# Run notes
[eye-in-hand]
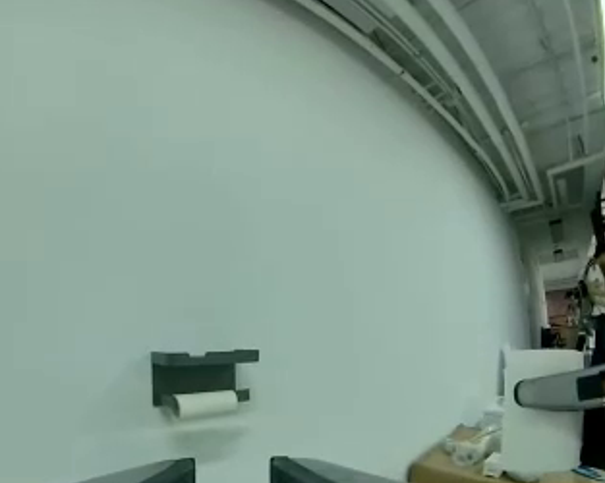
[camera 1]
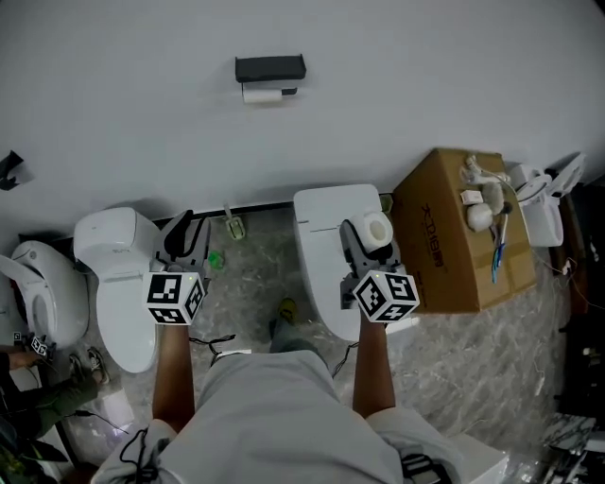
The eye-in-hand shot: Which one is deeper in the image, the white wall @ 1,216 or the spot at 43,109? The spot at 43,109.
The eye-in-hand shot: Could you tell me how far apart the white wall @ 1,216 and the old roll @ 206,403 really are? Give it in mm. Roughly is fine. 488 mm.
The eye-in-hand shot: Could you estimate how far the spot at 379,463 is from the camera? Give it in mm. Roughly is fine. 803 mm.
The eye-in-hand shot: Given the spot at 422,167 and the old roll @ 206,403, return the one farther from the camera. The spot at 422,167.
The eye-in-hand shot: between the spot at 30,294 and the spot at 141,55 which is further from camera The spot at 141,55.
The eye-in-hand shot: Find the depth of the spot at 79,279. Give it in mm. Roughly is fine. 399 mm.
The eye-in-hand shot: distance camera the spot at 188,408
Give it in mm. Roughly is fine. 399 mm.
